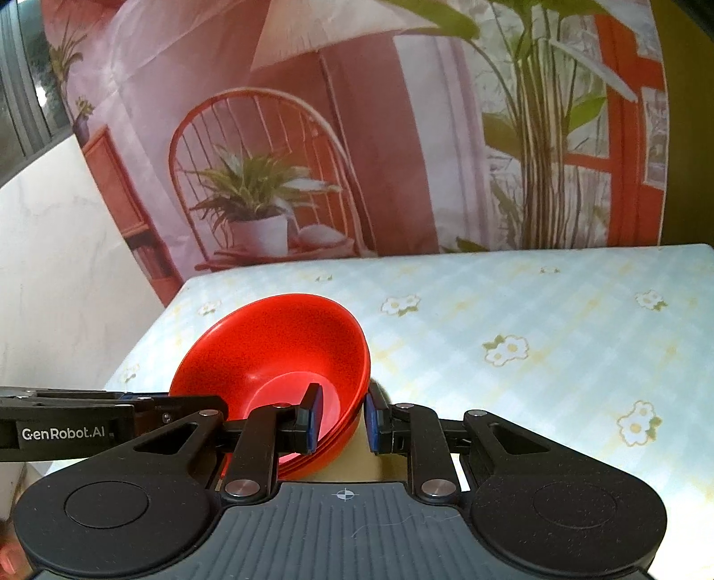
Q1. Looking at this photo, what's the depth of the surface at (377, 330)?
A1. About 0.369 m

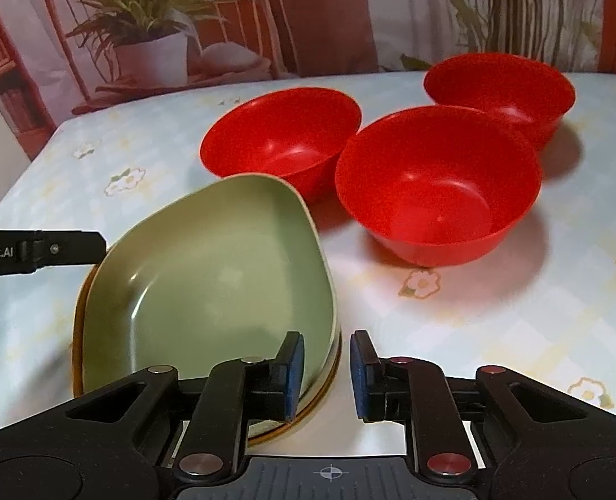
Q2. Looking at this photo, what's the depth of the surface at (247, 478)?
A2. About 0.055 m

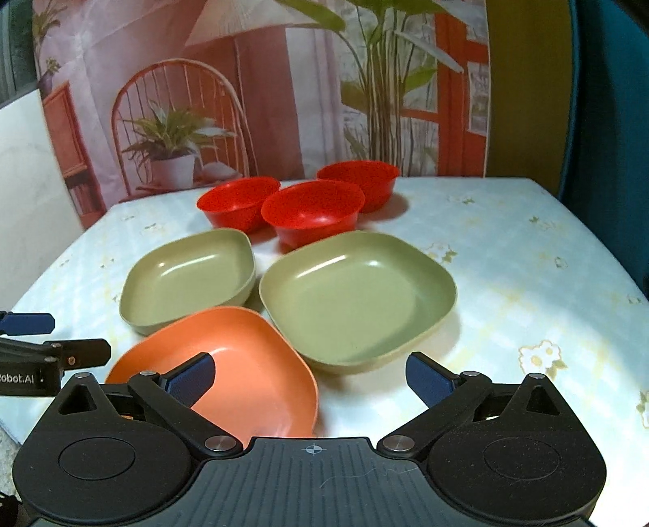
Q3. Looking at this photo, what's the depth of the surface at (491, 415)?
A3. About 0.075 m

